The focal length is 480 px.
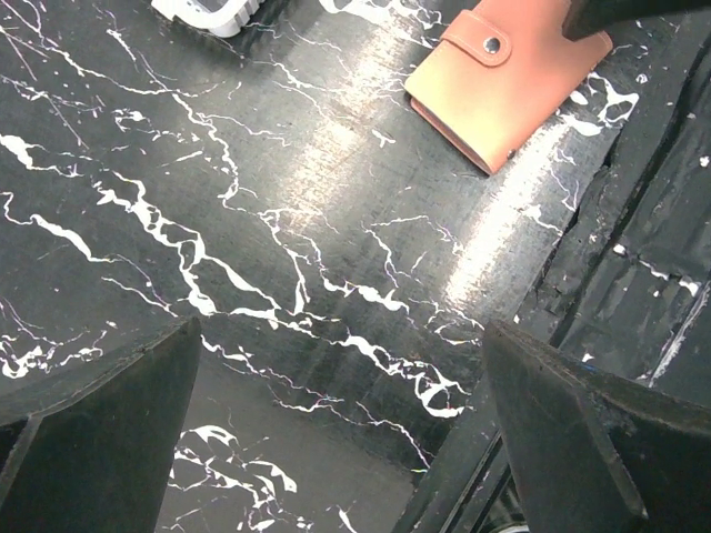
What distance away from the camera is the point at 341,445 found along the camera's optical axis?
0.317 metres

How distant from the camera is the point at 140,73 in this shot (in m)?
0.315

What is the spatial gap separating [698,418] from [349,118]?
273 millimetres

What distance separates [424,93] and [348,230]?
0.097 meters

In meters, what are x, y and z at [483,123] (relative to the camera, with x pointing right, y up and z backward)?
(0.078, 0.087, -0.293)

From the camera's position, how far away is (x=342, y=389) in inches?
12.47

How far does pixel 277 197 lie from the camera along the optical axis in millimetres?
315

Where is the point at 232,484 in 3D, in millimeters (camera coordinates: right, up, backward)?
(-83, -147, -319)

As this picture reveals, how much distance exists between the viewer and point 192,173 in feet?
1.035

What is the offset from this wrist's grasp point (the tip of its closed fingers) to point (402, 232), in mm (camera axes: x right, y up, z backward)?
(36, 41, -165)

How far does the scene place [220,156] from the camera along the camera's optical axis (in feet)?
1.033

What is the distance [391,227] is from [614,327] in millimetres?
161

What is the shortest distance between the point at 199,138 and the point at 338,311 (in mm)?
146

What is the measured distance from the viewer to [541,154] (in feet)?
1.025

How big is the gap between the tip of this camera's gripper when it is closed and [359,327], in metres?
0.168

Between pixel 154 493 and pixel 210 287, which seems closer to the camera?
pixel 154 493

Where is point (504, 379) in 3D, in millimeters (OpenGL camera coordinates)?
(40, -30, -129)

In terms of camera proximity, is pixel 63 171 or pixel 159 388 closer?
pixel 159 388

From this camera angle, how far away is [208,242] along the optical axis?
1.037 feet

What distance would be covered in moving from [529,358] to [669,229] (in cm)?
26.5

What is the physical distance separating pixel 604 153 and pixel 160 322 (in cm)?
31.2

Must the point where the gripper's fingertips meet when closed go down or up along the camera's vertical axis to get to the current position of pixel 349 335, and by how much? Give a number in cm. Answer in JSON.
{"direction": "down", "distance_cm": 2.6}

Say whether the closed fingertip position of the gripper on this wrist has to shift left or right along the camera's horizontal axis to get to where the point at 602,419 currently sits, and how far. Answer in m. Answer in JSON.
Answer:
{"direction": "right", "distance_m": 0.047}

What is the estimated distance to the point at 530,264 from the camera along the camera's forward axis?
0.313 metres
